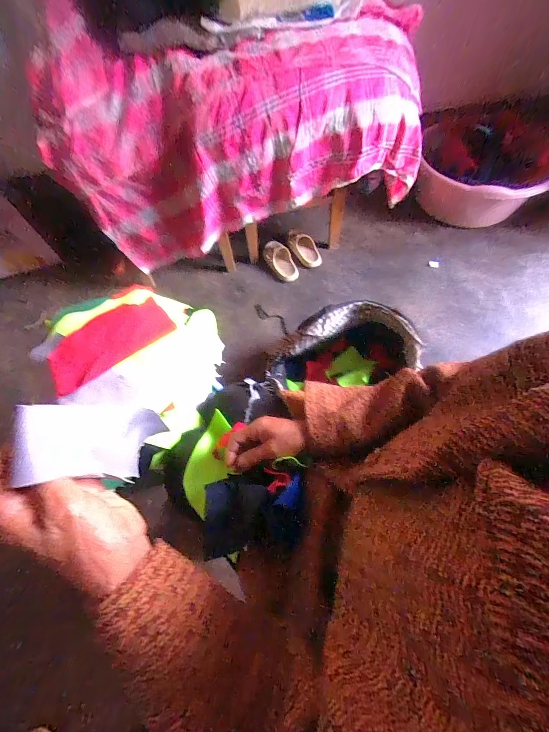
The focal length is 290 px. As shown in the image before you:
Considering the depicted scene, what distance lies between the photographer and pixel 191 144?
73.5cm

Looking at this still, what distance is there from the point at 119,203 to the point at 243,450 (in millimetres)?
881

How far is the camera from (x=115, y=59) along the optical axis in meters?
0.688

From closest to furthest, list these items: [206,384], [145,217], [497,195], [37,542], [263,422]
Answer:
[37,542], [263,422], [206,384], [145,217], [497,195]

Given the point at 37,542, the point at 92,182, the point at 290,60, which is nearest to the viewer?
the point at 37,542

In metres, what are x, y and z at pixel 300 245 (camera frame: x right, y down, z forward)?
(0.106, -0.489, 1.171)

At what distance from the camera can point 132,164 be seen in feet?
2.609

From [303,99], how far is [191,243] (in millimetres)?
526

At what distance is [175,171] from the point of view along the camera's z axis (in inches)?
31.87

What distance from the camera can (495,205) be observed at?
112.3cm

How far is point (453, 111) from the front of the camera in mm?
981

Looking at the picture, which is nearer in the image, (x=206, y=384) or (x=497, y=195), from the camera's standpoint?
(x=206, y=384)

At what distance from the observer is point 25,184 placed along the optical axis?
41.54 inches

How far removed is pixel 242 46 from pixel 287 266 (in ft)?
1.980

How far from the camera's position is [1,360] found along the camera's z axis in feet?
3.311

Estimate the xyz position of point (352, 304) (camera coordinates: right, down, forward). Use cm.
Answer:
(22.7, -17.9, 84.7)

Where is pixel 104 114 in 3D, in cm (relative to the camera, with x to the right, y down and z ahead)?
(-43.9, -64.7, 74.7)

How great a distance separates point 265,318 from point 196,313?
21.91 inches

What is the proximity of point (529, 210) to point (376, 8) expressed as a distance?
909 millimetres

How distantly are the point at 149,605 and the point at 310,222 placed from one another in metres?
1.189

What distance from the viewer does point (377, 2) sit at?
2.204ft

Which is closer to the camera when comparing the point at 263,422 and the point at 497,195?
the point at 263,422
